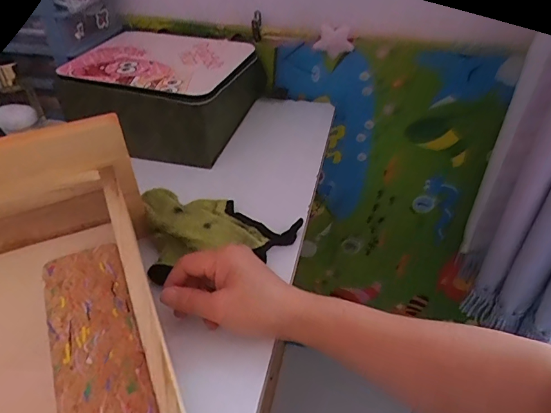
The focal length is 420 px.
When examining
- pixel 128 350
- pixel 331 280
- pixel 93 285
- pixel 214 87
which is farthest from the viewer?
pixel 331 280

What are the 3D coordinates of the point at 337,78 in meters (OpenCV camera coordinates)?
(0.096, -0.198, 0.644)

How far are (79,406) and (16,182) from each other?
0.179 metres

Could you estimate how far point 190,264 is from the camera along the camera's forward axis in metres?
0.352

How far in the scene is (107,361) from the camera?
0.282 meters

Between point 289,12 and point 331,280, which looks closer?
point 289,12

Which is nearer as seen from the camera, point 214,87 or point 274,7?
point 214,87

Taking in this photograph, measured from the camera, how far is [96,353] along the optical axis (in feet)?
0.936

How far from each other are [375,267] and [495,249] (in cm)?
26.8

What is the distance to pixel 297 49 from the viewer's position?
621 millimetres

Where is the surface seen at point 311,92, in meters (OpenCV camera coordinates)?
(0.058, -0.185, 0.677)

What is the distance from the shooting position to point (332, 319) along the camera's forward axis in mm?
331

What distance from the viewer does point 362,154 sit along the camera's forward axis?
28.45 inches

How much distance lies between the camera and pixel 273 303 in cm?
33.1

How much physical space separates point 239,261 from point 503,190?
21.99 inches

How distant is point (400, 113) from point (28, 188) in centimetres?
60.3

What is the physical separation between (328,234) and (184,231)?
51.1cm

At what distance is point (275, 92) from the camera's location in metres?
0.696

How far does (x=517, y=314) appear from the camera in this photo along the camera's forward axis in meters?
0.673

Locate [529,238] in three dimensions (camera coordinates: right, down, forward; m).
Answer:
(0.404, 0.052, 0.663)

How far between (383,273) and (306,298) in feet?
1.995

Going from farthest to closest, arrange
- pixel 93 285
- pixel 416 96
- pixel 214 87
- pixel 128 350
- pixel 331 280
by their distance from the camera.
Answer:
pixel 331 280 → pixel 416 96 → pixel 214 87 → pixel 93 285 → pixel 128 350
